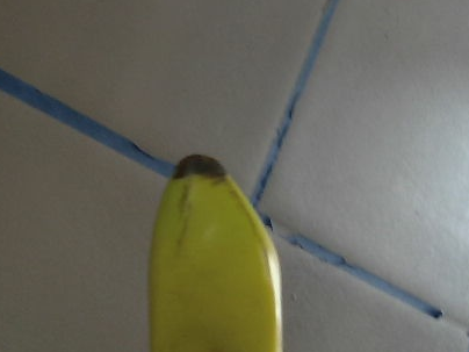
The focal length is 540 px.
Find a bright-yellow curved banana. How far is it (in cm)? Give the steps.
Location: (215, 308)
Edge pixels: (149, 272), (278, 270)
Span in pixels = sqrt((278 - 149)^2 + (272 - 270)^2) = 129 px
Physical span ≈ 3.1 cm
Depth = focal length * physical span / span in pixels = 540 * 3.1 / 129 = 13.0 cm
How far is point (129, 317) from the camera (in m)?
0.352
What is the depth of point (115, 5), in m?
0.322
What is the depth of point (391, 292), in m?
0.510
